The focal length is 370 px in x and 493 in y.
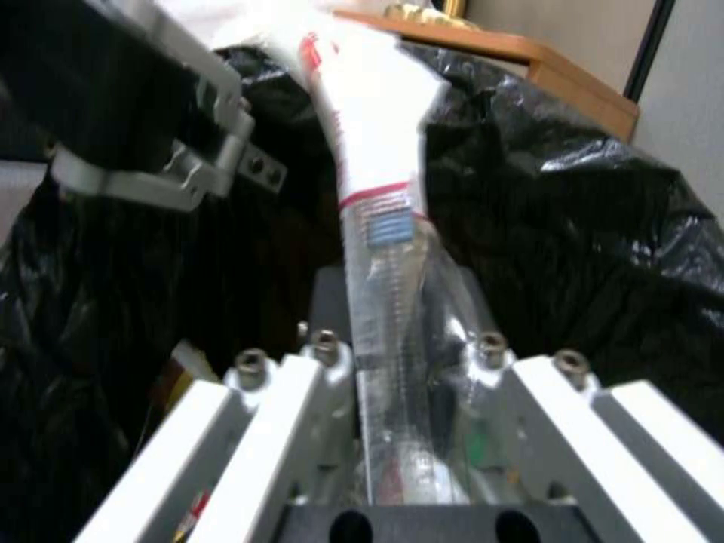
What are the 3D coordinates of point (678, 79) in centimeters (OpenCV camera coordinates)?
(45.1, -20.9, 51.4)

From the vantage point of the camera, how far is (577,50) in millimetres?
623

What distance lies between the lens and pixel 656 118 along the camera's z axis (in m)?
0.54

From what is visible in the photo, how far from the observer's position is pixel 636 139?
0.56m

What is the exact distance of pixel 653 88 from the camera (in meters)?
0.54

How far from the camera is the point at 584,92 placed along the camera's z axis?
1.395ft

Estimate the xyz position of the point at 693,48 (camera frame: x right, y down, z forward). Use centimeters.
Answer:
(45.9, -23.4, 49.9)

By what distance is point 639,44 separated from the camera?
548mm

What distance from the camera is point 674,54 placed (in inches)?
20.33

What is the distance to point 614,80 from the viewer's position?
58.1 centimetres

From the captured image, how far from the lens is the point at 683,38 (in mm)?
508
